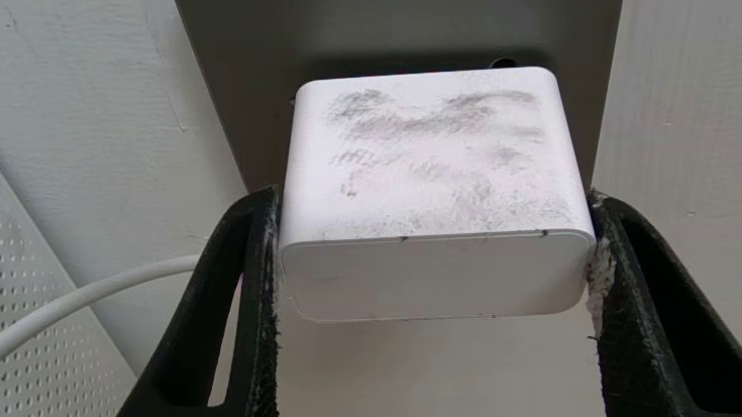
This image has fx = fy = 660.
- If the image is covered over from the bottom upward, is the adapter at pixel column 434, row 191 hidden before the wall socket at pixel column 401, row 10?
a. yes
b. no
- a. yes
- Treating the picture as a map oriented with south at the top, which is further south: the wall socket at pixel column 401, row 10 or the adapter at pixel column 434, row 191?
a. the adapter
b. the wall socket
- b. the wall socket
